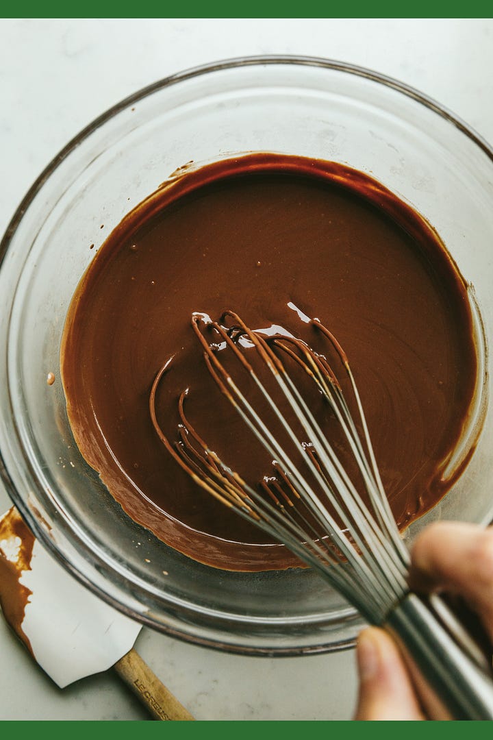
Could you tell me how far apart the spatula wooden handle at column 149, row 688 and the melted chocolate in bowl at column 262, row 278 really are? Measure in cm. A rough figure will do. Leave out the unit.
18
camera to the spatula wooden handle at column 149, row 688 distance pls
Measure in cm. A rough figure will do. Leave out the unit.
39
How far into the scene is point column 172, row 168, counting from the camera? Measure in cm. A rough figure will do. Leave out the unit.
40
